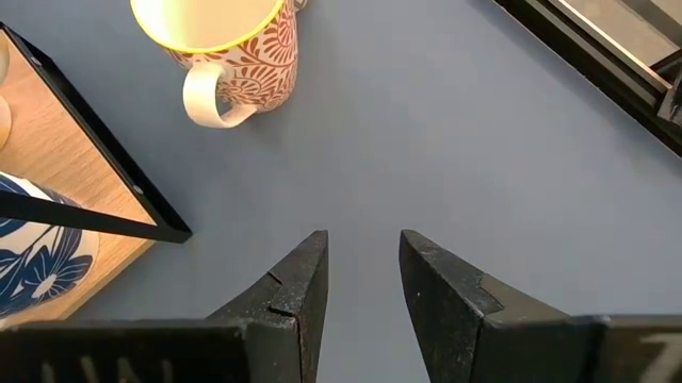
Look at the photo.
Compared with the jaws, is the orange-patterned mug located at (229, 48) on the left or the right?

left

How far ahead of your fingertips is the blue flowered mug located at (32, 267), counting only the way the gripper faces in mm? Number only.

26

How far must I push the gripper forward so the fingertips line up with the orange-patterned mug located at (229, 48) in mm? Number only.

95

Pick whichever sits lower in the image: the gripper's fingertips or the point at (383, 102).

the gripper's fingertips

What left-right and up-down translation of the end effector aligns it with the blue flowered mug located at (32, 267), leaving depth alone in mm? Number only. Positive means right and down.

-137, 23

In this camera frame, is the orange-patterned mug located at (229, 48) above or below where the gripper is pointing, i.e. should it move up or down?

up

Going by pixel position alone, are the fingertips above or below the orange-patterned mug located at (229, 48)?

below

